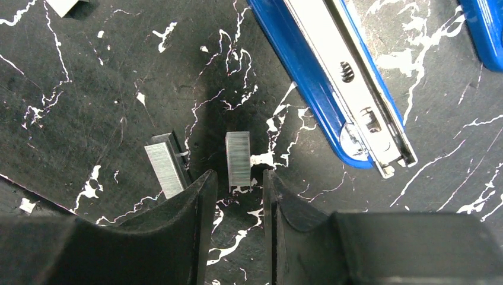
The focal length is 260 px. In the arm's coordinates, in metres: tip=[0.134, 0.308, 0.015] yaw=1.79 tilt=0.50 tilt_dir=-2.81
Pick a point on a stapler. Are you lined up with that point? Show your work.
Stapler: pixel (309, 29)
Going straight down, the gripper lands at: (238, 175)
Offset right in the picture ≈ 0.031 m
Offset up in the picture ≈ 0.076 m
Picture right, in the arm's axes = (cos(yaw), sin(yaw)) = (cos(1.79), sin(1.79)) = (-0.217, 0.976)
Picture up, in the arm's axes = (-sin(yaw), cos(yaw)) = (-0.976, -0.217)
Move = offset right * picture right + offset up * picture up = 0.031 * (-0.217, 0.976) + 0.076 * (-0.976, -0.217) = (-0.081, 0.014) m
Goal = tip + move = (0.134, 0.308) + (-0.081, 0.014) = (0.053, 0.322) m
Distance to move = sqrt((-0.081)^2 + 0.014^2) = 0.082 m
Lined up (within 0.02 m)? 0.082 >= 0.02, so no
